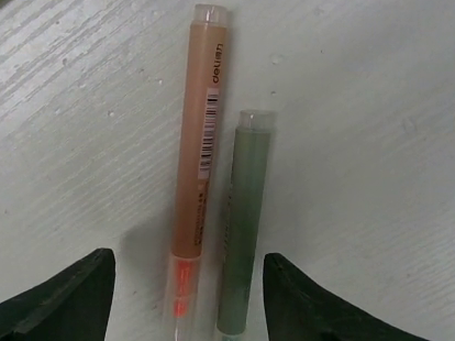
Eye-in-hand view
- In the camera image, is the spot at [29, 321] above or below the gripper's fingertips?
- below
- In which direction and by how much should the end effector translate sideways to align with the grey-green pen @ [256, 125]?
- right by 1 inch
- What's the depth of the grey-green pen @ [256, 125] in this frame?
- 6 inches
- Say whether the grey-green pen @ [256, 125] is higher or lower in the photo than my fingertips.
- higher
